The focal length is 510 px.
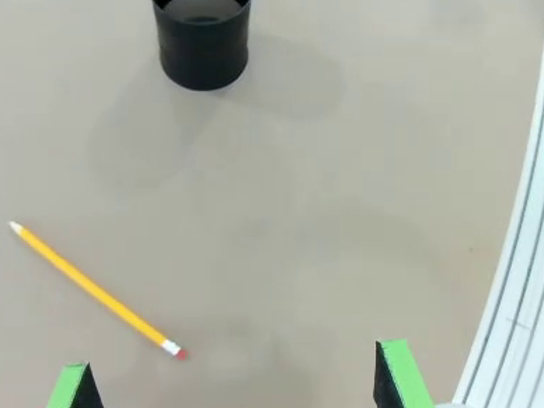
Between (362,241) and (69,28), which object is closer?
(362,241)

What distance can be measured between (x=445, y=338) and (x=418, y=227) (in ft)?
0.323

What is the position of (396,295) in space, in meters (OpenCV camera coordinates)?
(0.105, 0.075, 0.414)

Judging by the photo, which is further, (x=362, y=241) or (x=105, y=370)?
(x=362, y=241)

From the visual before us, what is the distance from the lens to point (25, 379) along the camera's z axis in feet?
1.186

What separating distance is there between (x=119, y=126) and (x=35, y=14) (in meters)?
0.168

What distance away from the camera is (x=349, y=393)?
1.267 ft

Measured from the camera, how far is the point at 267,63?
0.464 metres

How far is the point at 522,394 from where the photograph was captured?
0.533m

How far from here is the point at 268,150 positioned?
1.439ft

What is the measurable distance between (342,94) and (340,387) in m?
0.259

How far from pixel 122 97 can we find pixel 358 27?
0.241 metres

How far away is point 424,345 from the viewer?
404 mm

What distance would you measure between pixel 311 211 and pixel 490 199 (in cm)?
17.3

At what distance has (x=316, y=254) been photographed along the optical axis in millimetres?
417

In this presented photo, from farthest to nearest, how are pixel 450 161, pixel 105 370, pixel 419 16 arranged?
1. pixel 419 16
2. pixel 450 161
3. pixel 105 370

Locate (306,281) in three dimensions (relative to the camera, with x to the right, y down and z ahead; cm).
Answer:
(2.8, 6.2, 40.9)

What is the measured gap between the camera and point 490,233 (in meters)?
0.439

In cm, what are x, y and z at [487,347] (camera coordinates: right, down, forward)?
(25.4, 16.3, 54.4)

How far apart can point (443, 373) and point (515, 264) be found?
24.8 cm

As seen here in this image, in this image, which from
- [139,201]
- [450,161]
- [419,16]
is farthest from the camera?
[419,16]

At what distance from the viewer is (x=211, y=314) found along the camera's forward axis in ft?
1.292
